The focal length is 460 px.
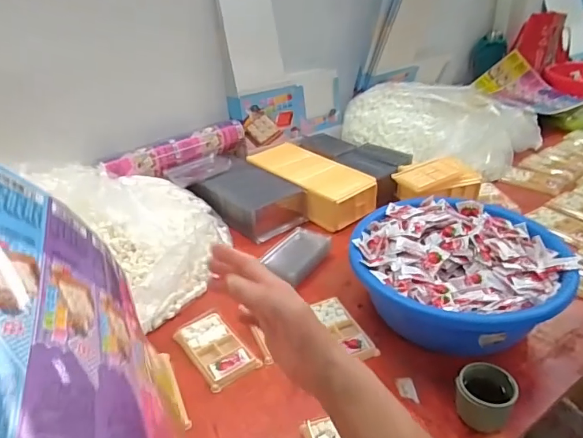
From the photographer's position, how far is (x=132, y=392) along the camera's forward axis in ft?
0.907

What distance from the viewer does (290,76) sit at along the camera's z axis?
1.244m

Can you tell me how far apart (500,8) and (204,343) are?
61.19 inches

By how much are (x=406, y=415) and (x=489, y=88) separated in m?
1.501

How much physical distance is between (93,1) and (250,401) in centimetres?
86.8

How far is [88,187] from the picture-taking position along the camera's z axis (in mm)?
900

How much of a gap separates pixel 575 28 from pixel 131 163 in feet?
5.843

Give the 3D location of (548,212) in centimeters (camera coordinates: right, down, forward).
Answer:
(55.6, -1.4, 99.1)

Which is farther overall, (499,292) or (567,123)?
(567,123)

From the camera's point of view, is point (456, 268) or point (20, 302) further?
point (456, 268)

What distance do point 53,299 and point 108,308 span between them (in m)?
0.045

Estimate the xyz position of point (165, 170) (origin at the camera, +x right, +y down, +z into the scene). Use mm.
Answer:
(-296, -114, 1082)

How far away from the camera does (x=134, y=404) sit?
0.887 ft

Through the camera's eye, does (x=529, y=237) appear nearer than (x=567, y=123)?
Yes

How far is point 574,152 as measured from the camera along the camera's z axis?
1.277 meters

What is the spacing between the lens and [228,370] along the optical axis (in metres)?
0.664

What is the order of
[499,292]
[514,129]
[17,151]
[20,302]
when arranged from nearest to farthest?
[20,302] < [499,292] < [17,151] < [514,129]

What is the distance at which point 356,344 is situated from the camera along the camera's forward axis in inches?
27.35

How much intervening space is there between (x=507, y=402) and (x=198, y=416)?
0.392m

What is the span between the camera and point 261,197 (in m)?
1.020

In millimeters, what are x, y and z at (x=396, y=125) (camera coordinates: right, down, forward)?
(273, -242, 1188)

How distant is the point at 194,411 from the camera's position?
621mm

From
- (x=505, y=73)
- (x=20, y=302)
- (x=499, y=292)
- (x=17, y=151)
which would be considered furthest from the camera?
(x=505, y=73)
